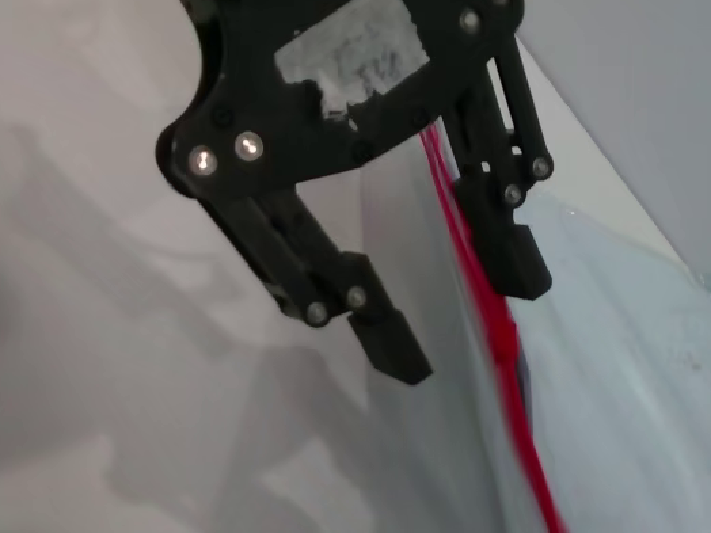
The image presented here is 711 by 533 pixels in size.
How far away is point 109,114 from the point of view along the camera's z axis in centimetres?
33.1

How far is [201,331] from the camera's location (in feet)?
0.973

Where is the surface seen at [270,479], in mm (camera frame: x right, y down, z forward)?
(-29, 72, 279)

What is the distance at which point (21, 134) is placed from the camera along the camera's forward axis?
0.307 meters

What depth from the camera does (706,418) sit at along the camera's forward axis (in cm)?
38.9

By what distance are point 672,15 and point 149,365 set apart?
1.086 feet

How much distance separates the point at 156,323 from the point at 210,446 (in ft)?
0.158

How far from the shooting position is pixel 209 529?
260mm

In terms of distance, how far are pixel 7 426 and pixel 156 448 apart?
0.147ft

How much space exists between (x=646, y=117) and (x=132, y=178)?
0.951 feet

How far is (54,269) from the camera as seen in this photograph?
0.283 m

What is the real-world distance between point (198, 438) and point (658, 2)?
1.110 ft

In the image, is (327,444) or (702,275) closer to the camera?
(327,444)

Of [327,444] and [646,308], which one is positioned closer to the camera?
[327,444]

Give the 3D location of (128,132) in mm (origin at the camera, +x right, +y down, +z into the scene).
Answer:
(-90, -53, 331)

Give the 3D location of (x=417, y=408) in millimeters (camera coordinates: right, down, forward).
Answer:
(24, 56, 321)

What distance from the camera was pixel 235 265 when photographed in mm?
319

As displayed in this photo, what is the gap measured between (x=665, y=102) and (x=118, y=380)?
1.082ft

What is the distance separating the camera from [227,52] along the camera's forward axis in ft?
0.399

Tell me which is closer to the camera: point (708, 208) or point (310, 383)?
point (310, 383)

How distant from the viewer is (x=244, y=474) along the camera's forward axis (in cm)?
27.5
